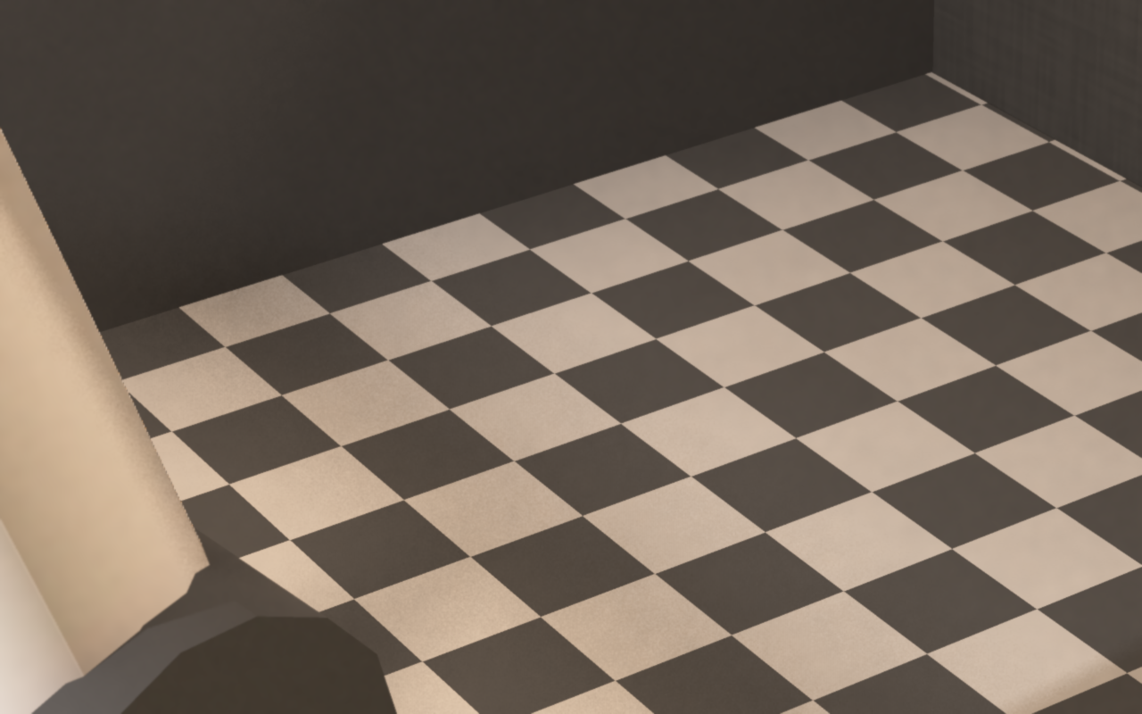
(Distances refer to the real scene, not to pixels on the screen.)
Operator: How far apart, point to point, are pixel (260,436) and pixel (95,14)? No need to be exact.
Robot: 0.2 metres
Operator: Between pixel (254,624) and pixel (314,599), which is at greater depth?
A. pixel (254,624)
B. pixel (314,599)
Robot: B
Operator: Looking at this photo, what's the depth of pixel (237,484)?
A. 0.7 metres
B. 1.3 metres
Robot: B
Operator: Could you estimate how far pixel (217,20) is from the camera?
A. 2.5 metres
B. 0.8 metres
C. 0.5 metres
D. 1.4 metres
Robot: D
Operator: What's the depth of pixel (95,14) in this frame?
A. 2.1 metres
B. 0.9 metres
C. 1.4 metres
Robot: C
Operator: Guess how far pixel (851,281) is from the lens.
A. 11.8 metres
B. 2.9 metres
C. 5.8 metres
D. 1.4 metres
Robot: D
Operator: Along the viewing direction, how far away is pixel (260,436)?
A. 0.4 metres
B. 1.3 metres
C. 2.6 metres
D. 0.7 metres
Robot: B
